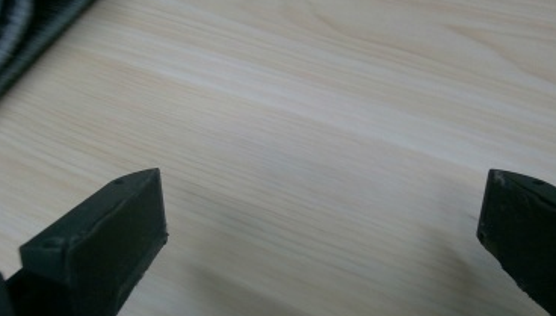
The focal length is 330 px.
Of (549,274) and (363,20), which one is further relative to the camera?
(363,20)

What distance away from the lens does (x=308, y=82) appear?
13.9 cm

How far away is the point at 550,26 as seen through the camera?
0.143 metres

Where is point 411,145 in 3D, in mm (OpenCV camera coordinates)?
(51, -5, 122)

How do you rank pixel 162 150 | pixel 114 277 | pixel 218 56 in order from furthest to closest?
pixel 218 56 → pixel 162 150 → pixel 114 277

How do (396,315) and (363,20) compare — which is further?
(363,20)

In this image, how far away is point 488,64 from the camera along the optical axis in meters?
0.137

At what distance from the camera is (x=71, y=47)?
16.0 cm

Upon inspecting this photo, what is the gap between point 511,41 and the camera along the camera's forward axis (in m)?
0.141

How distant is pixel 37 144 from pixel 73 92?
27mm

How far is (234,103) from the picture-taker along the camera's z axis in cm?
13.7

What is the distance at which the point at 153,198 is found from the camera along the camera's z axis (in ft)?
0.260

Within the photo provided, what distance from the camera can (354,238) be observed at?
0.355 feet

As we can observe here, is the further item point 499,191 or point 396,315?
point 396,315

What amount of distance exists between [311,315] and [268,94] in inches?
3.35

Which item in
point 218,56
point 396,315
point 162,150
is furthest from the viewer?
point 218,56

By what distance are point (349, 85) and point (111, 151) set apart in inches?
3.93

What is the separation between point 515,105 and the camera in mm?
126

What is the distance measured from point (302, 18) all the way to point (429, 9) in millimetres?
61

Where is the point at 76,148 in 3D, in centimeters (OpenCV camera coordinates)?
(-8.0, -0.4, 13.3)

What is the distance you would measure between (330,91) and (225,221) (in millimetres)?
67

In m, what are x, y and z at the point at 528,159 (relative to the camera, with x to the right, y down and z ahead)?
(0.092, 0.001, 0.116)

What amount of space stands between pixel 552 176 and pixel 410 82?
0.202 ft
